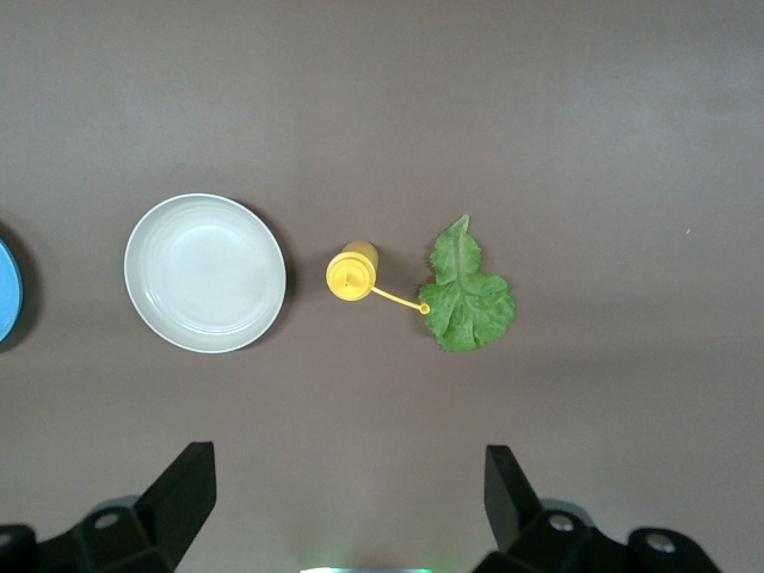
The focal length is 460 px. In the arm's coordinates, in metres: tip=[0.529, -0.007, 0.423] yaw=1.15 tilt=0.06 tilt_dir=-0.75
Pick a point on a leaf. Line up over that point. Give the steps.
Leaf: pixel (470, 301)
Spot straight below the gripper: (379, 276)
Error right in the picture ≈ 0.113 m
Error up in the picture ≈ -0.029 m
Picture right, in the arm's axes = (cos(yaw), sin(yaw)) = (cos(1.15), sin(1.15)) = (0.408, 0.913)
Picture up, in the arm's axes = (-sin(yaw), cos(yaw)) = (-0.913, 0.408)
Move = error right · picture right + error up · picture up = 0.113 · (0.408, 0.913) + (-0.029) · (-0.913, 0.408) = (0.073, 0.091) m
Target = tip + move = (0.529, -0.007) + (0.073, 0.091) = (0.602, 0.084) m
Length of the move = √(0.073² + 0.091²) = 0.117 m
Lined up before the move (within 0.02 m)? 0.117 ≥ 0.02, so no
